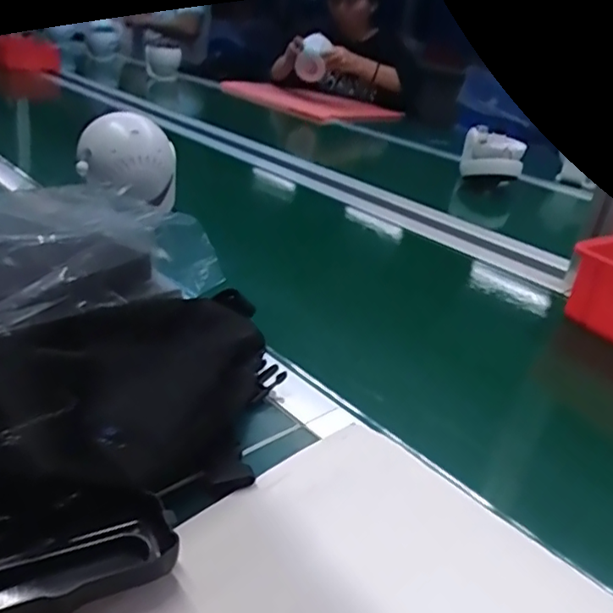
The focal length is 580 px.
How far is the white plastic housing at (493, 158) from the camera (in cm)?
111.6
